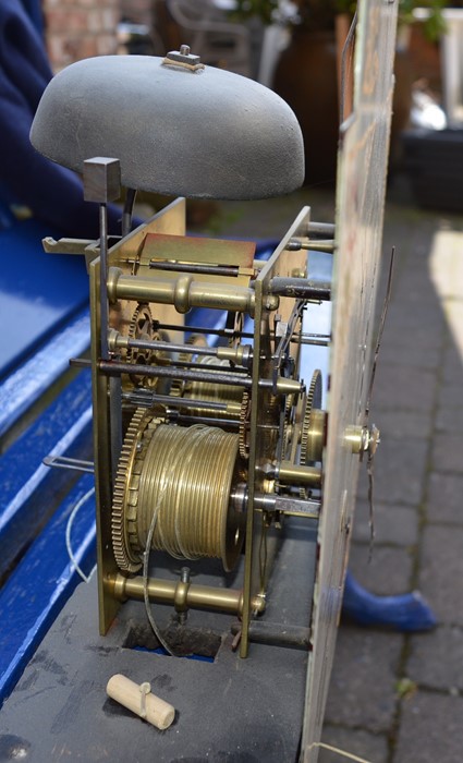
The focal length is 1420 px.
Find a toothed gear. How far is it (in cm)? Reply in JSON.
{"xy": [131, 491], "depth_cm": 58.2}
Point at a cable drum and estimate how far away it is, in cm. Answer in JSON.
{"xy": [185, 494], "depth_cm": 58.0}
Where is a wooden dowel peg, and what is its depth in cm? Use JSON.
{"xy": [141, 701], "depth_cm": 55.4}
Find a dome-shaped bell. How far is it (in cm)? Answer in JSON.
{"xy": [172, 128], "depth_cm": 56.7}
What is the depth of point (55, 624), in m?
0.61
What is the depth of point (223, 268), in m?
0.60
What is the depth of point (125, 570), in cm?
60.1
